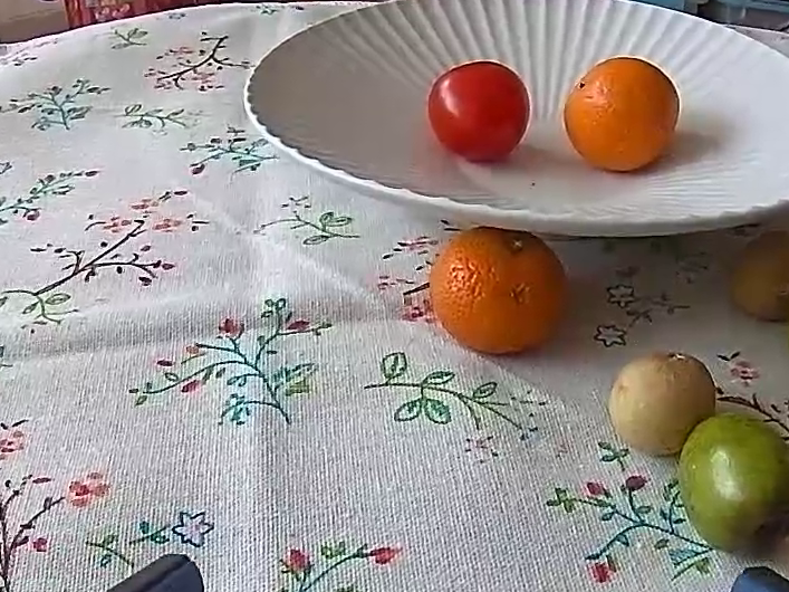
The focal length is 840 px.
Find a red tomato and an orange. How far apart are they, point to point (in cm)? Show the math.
Red tomato: at (475, 104), depth ≈ 28.2 cm
Orange: at (493, 285), depth ≈ 21.3 cm
Offset across the image ≈ 7.2 cm
Depth offset = 28.2 - 21.3 = 6.9 cm
Total distance = sqrt(offset across the image^2 + depth offset^2) = sqrt(7.2^2 + 6.9^2) = 10.0 cm
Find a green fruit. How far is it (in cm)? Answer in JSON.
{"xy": [735, 467], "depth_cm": 16.9}
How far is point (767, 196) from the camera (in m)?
0.225
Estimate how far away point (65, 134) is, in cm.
32.5
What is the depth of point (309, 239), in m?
0.262
